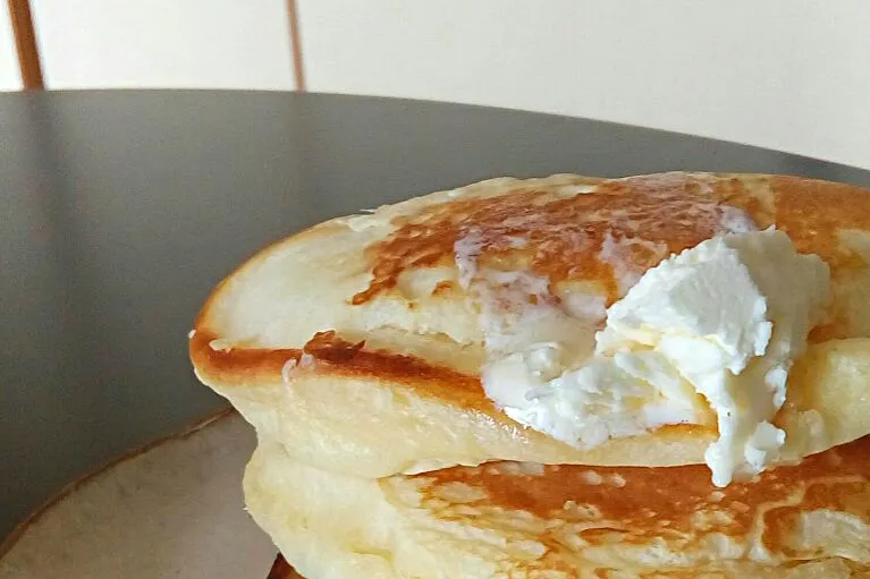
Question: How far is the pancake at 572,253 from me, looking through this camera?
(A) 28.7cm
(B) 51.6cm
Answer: A

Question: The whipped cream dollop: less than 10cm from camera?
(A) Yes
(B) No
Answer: B

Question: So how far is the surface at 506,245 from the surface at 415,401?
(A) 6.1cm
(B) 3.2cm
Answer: B

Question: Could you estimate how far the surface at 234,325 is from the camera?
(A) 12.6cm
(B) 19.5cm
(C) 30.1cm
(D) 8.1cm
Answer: C

